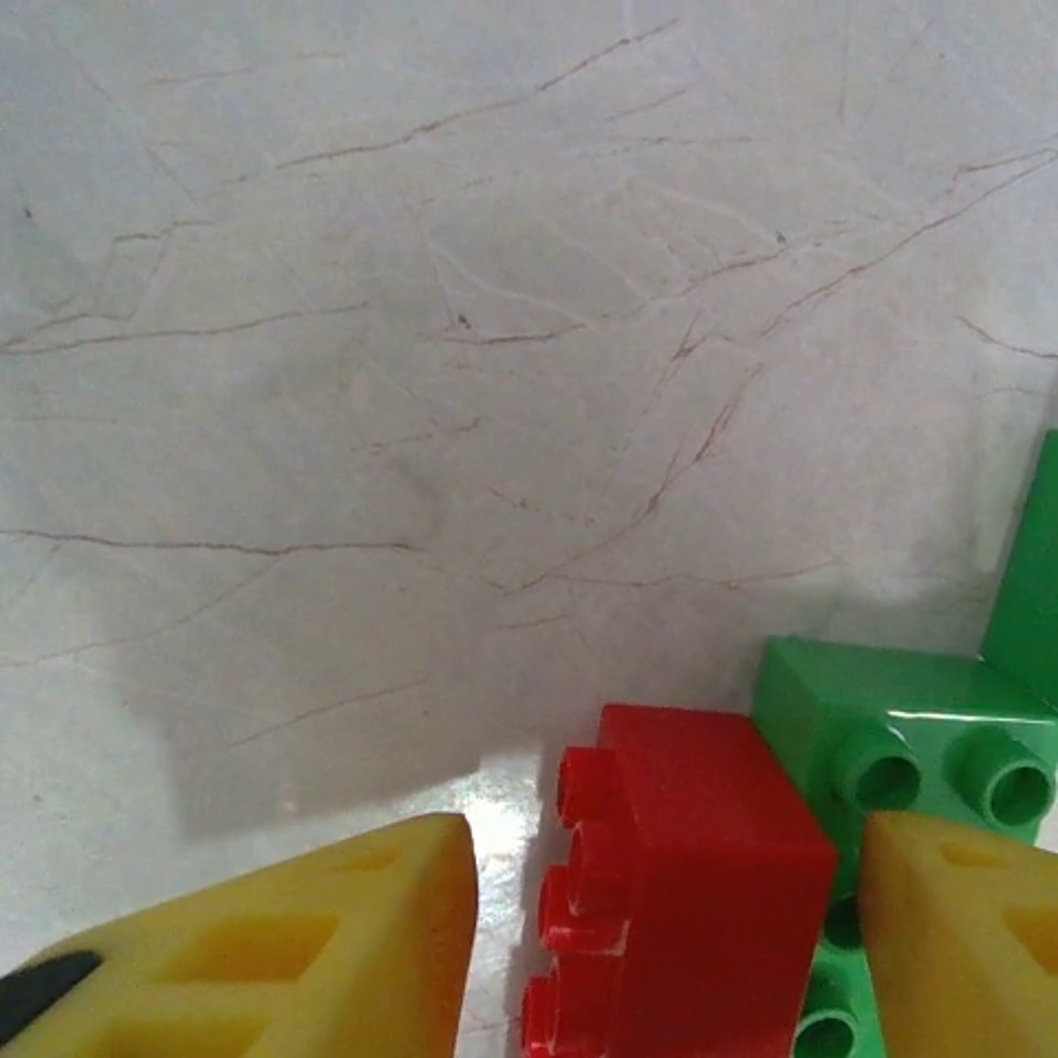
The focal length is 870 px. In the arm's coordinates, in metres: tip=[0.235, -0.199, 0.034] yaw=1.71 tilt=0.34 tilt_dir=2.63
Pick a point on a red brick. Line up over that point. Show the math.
Red brick: pixel (682, 860)
Spot straight below the gripper: (664, 859)
Error right in the image ≈ -0.001 m
Error up in the image ≈ 0.008 m
Image right, in the arm's axes = (cos(yaw), sin(yaw)) = (cos(1.71), sin(1.71)) = (-0.139, 0.990)
Image up, in the arm's axes = (-sin(yaw), cos(yaw)) = (-0.990, -0.139)
Move = error right × image right + error up × image up = -0.001 × (-0.139, 0.990) + 0.008 × (-0.990, -0.139) = (-0.008, -0.002) m
Target = tip + move = (0.235, -0.199) + (-0.008, -0.002) = (0.227, -0.201) m
Distance to move = √((-0.008)² + (-0.002)²) = 0.008 m
Lined up before moving (within 0.02 m)? 0.008 < 0.02, so yes
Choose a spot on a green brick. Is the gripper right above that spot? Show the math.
Green brick: pixel (913, 739)
Spot straight below the gripper: (664, 859)
Error right in the image ≈ 0.028 m
Error up in the image ≈ 0.011 m
Image right, in the arm's axes = (cos(yaw), sin(yaw)) = (cos(1.71), sin(1.71)) = (-0.139, 0.990)
Image up, in the arm's axes = (-sin(yaw), cos(yaw)) = (-0.990, -0.139)
Move = error right × image right + error up × image up = 0.028 × (-0.139, 0.990) + 0.011 × (-0.990, -0.139) = (-0.015, 0.026) m
Target = tip + move = (0.235, -0.199) + (-0.015, 0.026) = (0.220, -0.173) m
Distance to move = √((-0.015)² + 0.026²) = 0.030 m
Lined up (within 0.02 m)? 0.030 ≥ 0.02, so no
